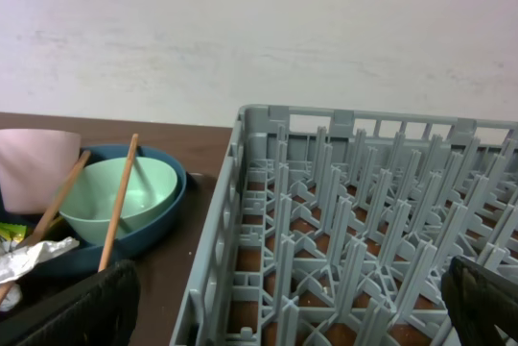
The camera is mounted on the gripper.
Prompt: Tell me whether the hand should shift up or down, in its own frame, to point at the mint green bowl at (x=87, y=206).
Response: It's down in the gripper's frame.

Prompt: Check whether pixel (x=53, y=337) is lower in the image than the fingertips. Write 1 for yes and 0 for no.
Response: 1.

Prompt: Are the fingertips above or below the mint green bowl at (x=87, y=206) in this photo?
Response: The fingertips appear below the mint green bowl at (x=87, y=206) in the photo.

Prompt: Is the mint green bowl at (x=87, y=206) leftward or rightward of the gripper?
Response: The answer is left.

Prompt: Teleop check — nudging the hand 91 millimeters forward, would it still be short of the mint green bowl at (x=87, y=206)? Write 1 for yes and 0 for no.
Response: 1

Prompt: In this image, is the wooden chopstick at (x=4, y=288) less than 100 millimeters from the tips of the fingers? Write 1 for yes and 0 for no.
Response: 0

